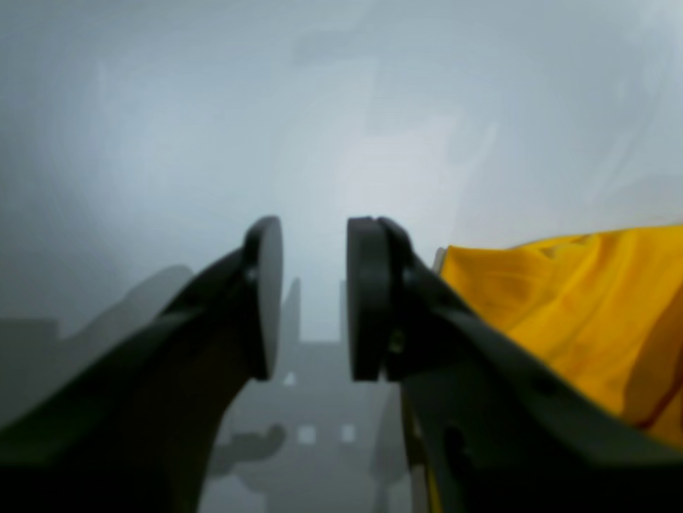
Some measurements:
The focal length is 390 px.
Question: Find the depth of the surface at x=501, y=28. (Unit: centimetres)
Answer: 21.9 cm.

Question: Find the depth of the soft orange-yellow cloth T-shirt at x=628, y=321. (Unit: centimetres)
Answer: 22.4 cm.

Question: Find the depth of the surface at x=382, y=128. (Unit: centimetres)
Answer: 20.5 cm.

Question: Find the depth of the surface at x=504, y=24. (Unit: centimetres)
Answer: 21.9 cm.

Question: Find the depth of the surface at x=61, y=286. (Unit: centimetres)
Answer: 17.4 cm.

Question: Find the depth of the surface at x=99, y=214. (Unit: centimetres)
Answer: 17.7 cm.

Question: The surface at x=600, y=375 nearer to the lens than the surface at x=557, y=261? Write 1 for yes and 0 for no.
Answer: 0

